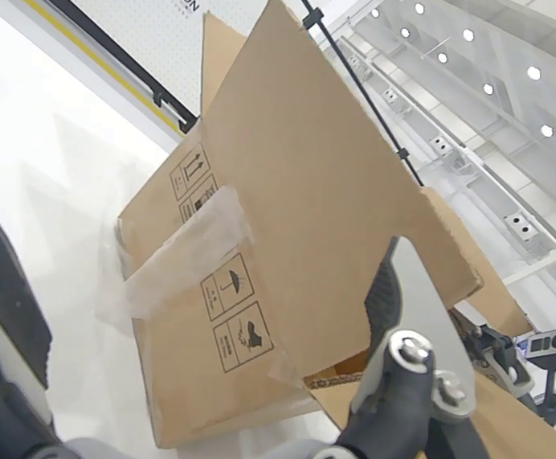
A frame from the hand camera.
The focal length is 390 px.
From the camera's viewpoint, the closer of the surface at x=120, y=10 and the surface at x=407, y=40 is the surface at x=120, y=10.
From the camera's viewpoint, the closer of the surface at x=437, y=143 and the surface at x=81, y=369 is the surface at x=81, y=369.
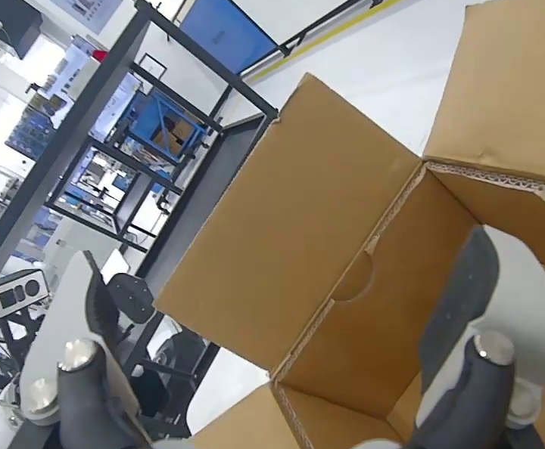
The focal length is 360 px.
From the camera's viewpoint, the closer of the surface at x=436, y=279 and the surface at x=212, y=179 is the surface at x=436, y=279.
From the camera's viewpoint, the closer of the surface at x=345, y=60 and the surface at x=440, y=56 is the surface at x=440, y=56.
